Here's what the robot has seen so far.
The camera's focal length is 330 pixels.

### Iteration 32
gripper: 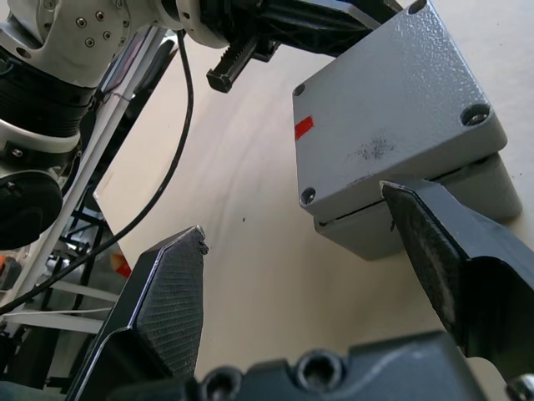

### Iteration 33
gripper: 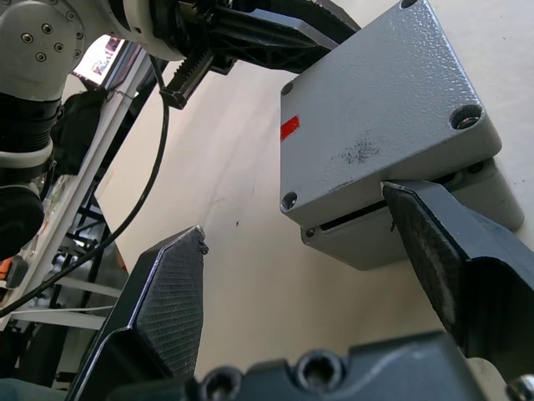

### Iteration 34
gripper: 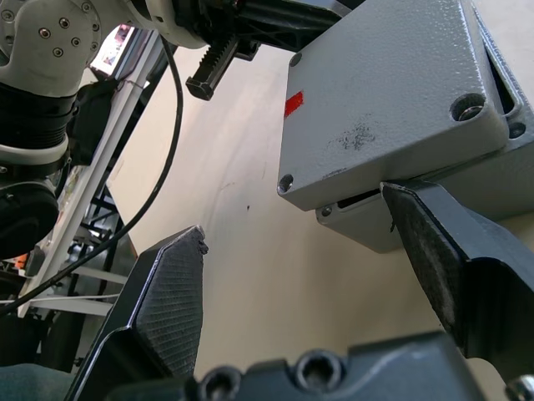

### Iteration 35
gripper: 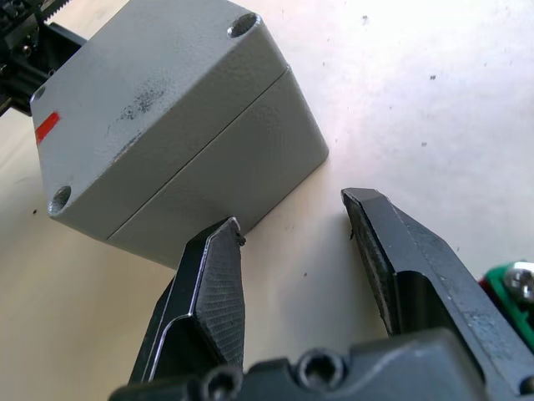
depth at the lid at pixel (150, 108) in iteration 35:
8.1 cm
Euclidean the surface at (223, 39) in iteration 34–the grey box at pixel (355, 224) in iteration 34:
11.4 cm
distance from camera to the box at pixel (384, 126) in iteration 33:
10.3 cm
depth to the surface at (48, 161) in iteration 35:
8.3 cm
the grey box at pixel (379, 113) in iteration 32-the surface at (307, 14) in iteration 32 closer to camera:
The grey box at pixel (379, 113) in iteration 32
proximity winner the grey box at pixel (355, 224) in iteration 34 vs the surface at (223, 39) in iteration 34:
The grey box at pixel (355, 224) in iteration 34
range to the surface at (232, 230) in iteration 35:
9.1 cm
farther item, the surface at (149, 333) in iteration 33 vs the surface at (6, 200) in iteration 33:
The surface at (6, 200) in iteration 33
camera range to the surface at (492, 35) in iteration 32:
17.3 cm
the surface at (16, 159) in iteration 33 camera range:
24.1 cm
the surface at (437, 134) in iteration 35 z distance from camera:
10.7 cm
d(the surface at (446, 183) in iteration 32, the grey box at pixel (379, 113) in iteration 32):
3.4 cm
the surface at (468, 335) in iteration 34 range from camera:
6.6 cm
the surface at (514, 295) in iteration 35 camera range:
6.9 cm
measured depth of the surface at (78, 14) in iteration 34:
16.6 cm
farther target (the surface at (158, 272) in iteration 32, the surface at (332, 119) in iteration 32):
The surface at (332, 119) in iteration 32
